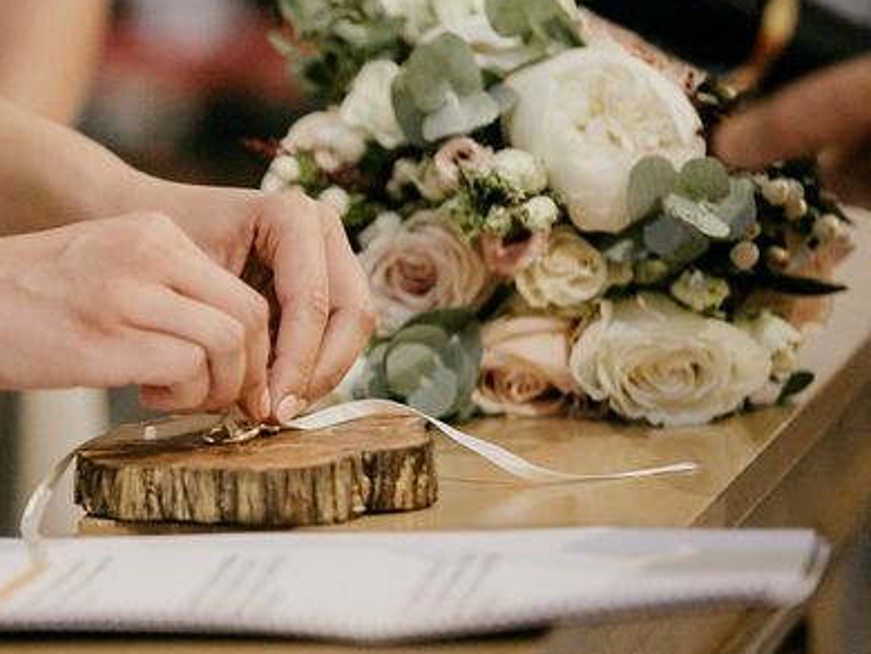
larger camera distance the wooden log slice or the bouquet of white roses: bouquet of white roses
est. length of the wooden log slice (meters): 0.13
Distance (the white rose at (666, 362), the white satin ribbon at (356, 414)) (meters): 0.17
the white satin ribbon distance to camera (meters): 1.23
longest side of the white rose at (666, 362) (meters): 0.08
